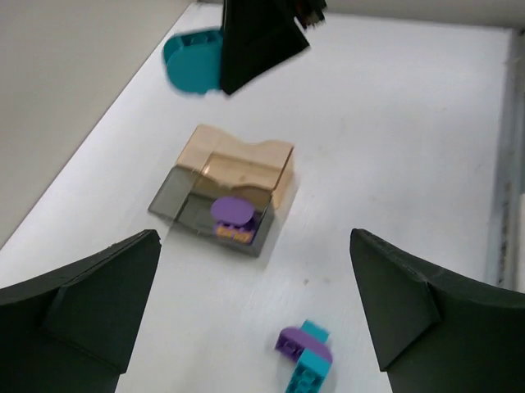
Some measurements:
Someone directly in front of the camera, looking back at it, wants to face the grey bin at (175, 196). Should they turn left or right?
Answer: right
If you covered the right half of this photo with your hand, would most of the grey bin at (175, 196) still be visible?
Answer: yes
